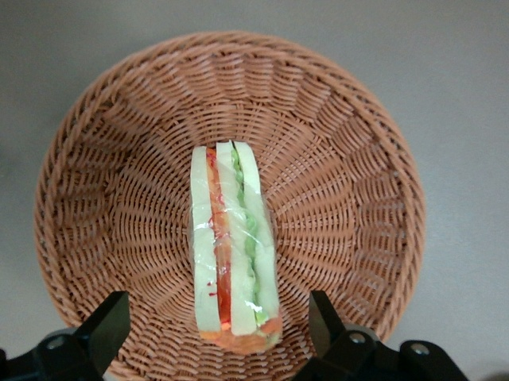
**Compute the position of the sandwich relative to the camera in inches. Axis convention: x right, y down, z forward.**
(-0.6, 1.3, 7.6)

